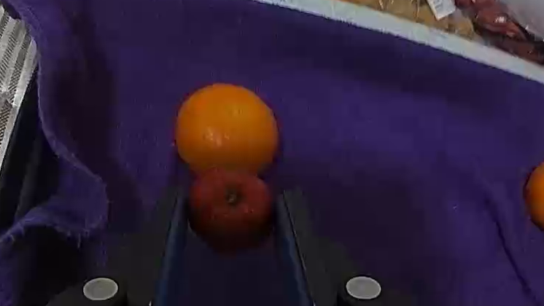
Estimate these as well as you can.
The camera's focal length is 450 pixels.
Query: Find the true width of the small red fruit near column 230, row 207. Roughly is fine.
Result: 2 centimeters
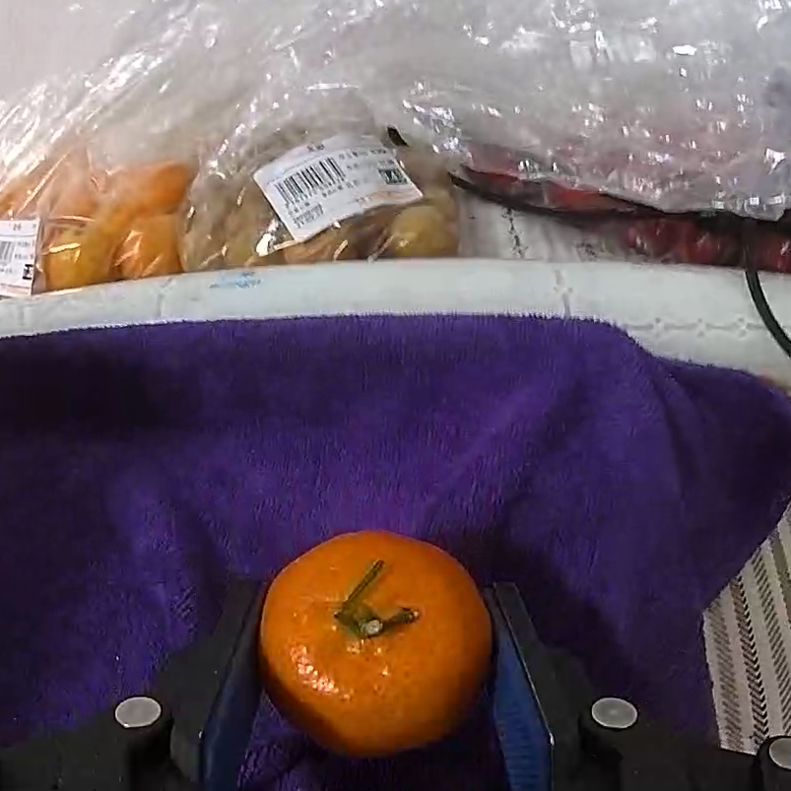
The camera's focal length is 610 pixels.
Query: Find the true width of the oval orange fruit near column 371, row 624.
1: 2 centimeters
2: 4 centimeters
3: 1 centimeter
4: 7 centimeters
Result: 2
